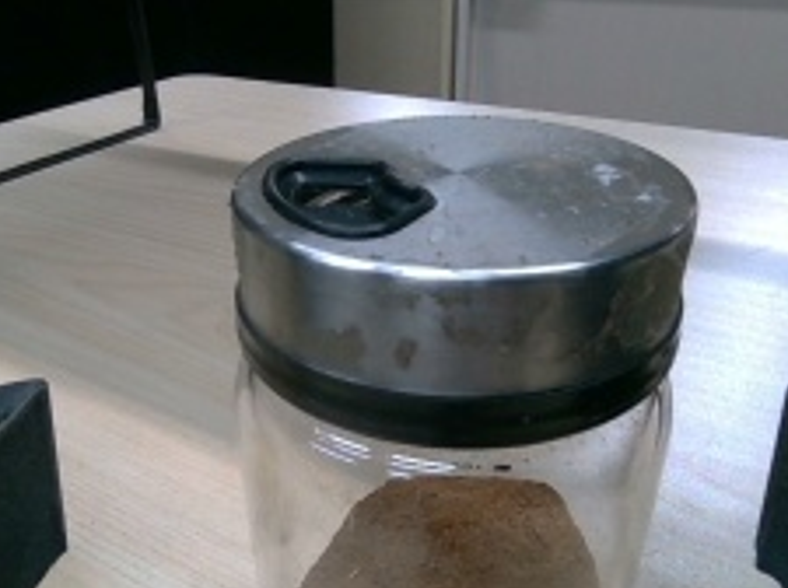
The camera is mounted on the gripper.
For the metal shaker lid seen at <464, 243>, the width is 0.05 metres.
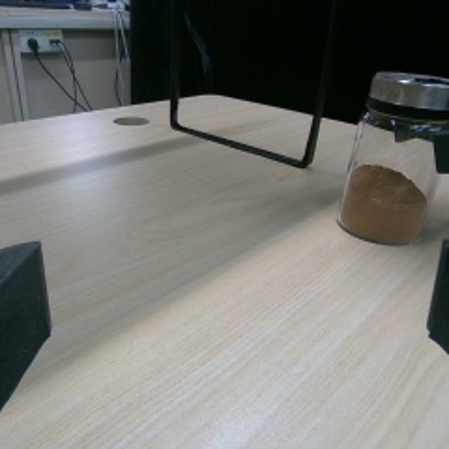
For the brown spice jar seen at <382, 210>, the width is 0.05 metres.
